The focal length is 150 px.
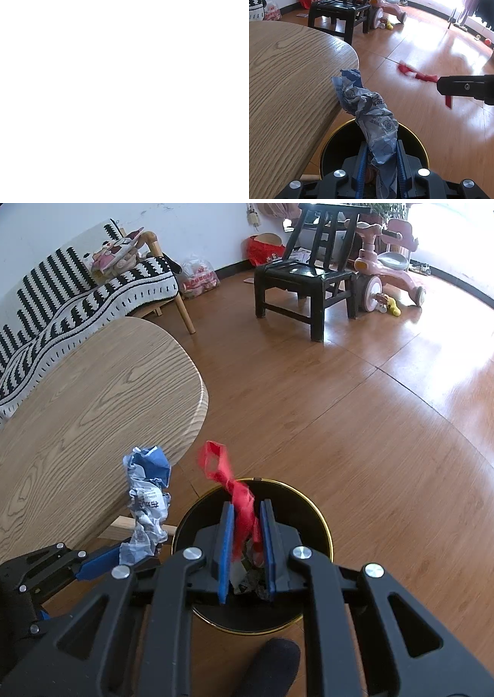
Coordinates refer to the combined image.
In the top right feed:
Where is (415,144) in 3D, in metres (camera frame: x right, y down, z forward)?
(0.109, 0.114, 0.345)

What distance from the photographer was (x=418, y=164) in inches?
3.33

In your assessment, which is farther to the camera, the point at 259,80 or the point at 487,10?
the point at 487,10

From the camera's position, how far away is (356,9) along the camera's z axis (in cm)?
88.2

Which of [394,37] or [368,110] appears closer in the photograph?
[368,110]

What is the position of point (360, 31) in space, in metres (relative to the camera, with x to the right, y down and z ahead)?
(-0.110, -0.613, 1.239)

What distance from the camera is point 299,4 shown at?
1.615 metres

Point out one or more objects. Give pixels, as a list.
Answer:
- red strip [418,76]

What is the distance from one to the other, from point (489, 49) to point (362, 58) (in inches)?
106.01

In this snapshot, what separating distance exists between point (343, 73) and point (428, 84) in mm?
848

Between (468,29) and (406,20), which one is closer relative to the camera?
(406,20)

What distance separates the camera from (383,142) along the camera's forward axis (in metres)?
0.109

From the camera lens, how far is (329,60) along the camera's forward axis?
18.9 cm

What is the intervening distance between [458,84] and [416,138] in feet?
0.836

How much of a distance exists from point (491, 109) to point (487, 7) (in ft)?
5.715

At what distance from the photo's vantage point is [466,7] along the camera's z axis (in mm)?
1521

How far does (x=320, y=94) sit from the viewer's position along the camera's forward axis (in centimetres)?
15.0

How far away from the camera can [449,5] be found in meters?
2.188
